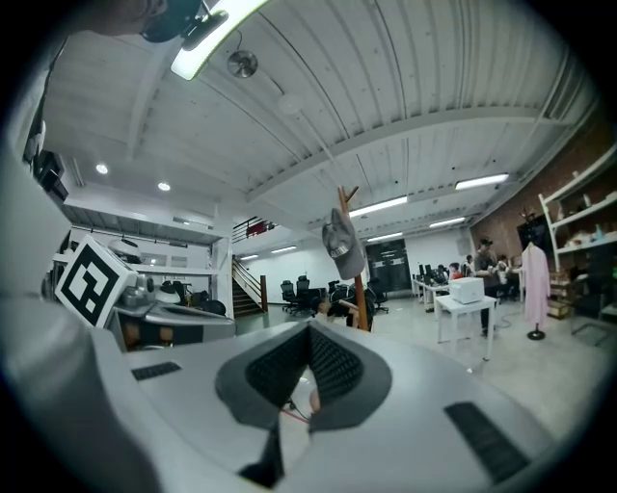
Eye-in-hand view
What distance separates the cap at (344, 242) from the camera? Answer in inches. About 20.5 in.
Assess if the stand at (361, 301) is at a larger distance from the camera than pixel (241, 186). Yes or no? no
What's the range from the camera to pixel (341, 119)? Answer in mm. Estimated at 1230 mm.
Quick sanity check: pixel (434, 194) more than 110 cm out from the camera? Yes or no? yes
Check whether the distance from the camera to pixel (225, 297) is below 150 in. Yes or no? yes
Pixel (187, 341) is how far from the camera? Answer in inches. Its depth is about 4.0 in.
